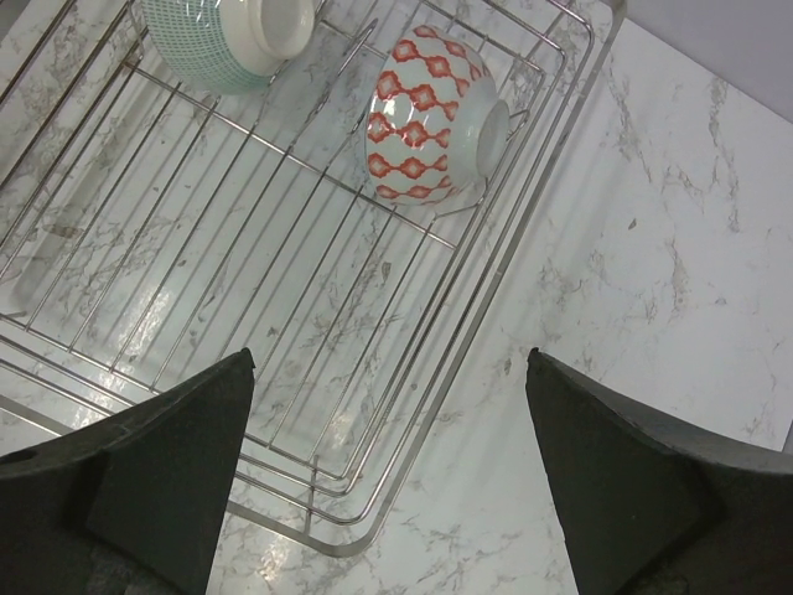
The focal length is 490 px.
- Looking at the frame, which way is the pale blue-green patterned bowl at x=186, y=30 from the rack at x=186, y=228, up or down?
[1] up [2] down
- 1
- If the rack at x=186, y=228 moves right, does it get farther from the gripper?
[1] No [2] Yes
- 1
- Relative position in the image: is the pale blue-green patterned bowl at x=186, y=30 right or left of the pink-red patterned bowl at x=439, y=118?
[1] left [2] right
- 1
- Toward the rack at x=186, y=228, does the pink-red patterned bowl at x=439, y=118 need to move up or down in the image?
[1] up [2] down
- 2
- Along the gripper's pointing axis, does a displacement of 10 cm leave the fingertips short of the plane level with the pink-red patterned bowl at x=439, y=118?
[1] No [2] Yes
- 2
